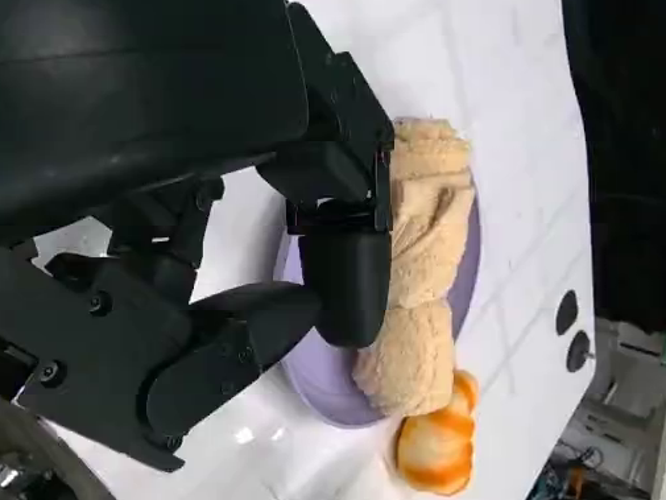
Find the towel. Give the pixel, then the depth in cm.
Answer:
[422, 268], 29.7 cm
Tell me how far into the scene the spot at pixel [234, 462] sits, measured from the camera.
Answer:
29.6 cm
What distance separates the spot at pixel [495, 228] from the camera?
Answer:
48.0 cm
